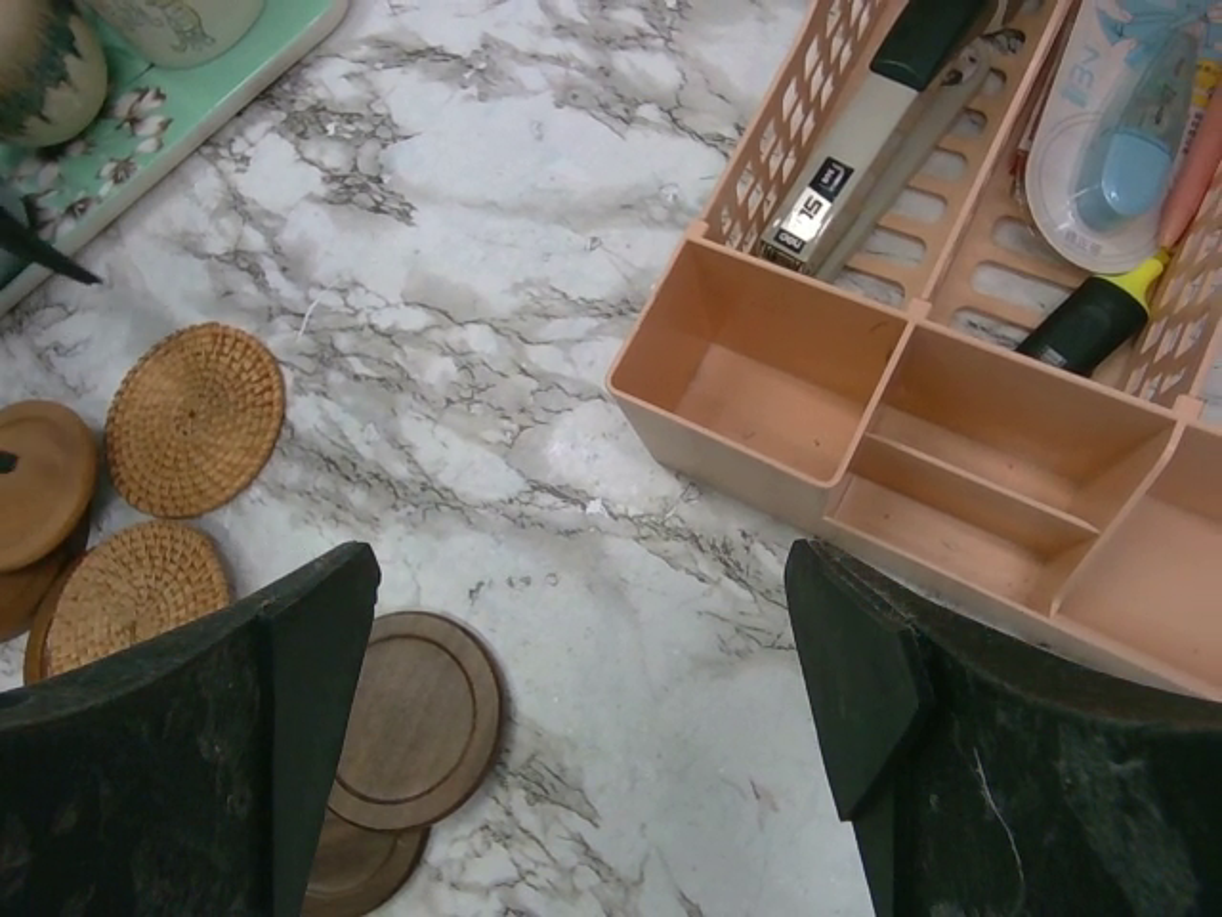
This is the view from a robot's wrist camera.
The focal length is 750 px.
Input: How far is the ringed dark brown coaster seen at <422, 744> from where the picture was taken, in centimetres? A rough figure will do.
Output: Around 31 centimetres
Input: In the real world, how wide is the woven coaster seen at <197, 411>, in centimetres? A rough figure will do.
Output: Around 11 centimetres
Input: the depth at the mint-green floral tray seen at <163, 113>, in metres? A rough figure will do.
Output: Around 0.46 metres
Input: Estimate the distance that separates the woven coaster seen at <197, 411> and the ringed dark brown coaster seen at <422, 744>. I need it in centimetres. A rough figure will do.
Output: Around 22 centimetres
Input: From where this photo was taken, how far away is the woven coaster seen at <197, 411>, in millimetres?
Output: Around 392 millimetres
